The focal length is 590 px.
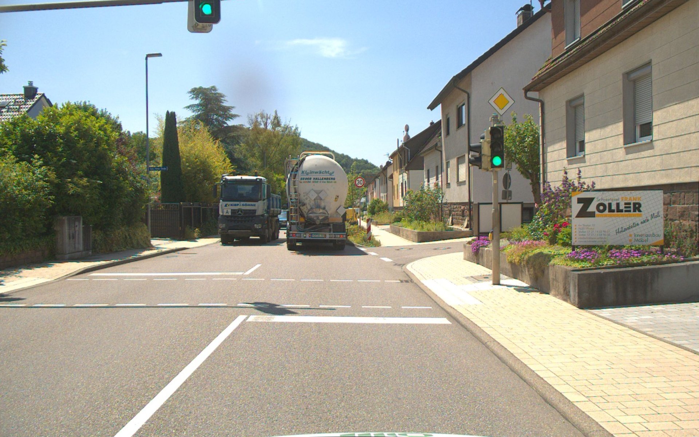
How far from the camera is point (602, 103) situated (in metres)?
14.1

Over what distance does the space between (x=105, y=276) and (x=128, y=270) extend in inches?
60.1

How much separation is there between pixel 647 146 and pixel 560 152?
4753 mm

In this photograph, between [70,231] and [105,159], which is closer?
[70,231]

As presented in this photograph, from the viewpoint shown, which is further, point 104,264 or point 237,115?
point 237,115

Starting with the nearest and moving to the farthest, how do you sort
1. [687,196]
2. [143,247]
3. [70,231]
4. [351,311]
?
[351,311] → [687,196] → [70,231] → [143,247]

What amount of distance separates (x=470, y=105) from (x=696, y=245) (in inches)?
755

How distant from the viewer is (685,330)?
23.8 feet

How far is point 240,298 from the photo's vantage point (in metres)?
10.8

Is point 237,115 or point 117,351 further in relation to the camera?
point 237,115

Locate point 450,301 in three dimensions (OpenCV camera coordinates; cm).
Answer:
(171, 148, 1054)

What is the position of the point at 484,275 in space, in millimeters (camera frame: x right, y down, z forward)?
(2971, 1333, 13498)

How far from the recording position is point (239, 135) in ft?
231

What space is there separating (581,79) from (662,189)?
5.82 metres

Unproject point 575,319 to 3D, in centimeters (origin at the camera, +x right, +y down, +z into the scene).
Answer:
(309, 140, 824)

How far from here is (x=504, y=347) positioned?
6.71 meters

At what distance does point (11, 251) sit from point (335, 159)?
11933 mm

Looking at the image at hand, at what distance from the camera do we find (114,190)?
20902 mm

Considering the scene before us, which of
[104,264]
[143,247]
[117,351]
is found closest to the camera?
[117,351]

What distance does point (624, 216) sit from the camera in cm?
1031

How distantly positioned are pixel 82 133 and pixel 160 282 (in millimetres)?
8348

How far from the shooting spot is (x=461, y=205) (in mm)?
31168

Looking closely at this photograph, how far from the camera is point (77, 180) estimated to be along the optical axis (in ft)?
59.9
